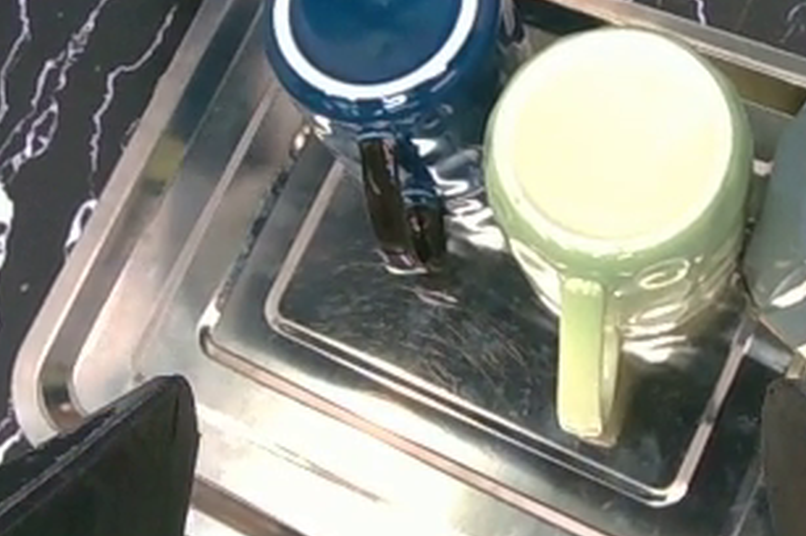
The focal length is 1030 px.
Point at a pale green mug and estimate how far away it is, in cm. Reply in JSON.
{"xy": [620, 140], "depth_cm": 30.7}
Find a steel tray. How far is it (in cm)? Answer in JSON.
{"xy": [387, 469], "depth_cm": 38.8}
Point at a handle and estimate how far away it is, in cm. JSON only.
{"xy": [586, 306], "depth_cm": 31.3}
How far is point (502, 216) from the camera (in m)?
0.318
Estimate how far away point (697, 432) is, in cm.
37.0
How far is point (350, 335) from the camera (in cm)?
40.4
